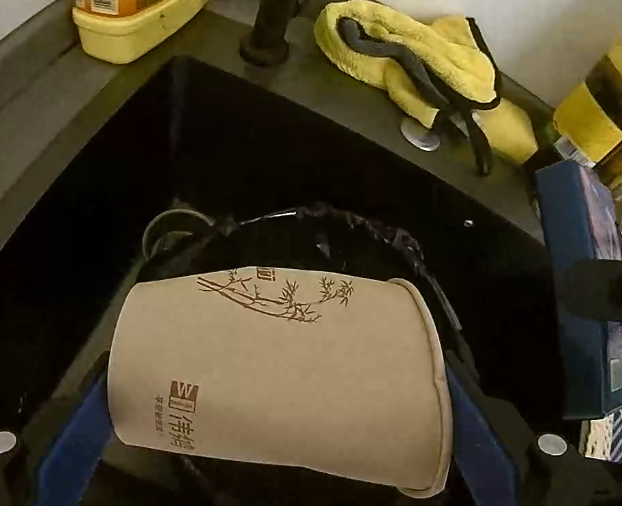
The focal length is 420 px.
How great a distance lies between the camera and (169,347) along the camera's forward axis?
0.10m

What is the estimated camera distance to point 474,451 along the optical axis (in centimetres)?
8.4

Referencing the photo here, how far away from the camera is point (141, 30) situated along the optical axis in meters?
0.25

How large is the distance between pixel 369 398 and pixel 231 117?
11.05 inches

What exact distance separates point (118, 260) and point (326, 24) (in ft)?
0.90

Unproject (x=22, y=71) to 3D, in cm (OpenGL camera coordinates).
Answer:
(-19.8, 12.6, -22.2)

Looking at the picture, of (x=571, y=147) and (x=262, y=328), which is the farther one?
(x=571, y=147)

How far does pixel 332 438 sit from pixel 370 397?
1.4 centimetres

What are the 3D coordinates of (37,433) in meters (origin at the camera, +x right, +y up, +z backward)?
(-0.057, -0.039, -0.070)

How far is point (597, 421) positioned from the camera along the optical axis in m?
0.26

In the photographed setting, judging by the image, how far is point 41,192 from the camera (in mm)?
208

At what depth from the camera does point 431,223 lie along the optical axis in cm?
34.5

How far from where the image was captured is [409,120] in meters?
0.33

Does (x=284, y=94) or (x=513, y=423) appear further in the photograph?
(x=284, y=94)

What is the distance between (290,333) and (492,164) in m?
0.30

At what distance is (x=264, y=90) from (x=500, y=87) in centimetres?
20.3

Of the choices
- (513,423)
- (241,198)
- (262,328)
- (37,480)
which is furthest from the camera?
(241,198)

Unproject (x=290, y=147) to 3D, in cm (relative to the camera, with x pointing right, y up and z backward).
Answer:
(-1.6, 8.5, -33.1)

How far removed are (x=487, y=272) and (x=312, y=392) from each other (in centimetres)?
31.3

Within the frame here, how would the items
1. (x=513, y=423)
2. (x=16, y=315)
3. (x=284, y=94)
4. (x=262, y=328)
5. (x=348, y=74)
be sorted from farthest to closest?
(x=348, y=74) > (x=284, y=94) > (x=16, y=315) > (x=262, y=328) > (x=513, y=423)

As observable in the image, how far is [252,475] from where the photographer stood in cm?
22.9

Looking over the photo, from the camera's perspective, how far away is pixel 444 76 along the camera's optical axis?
1.014 ft
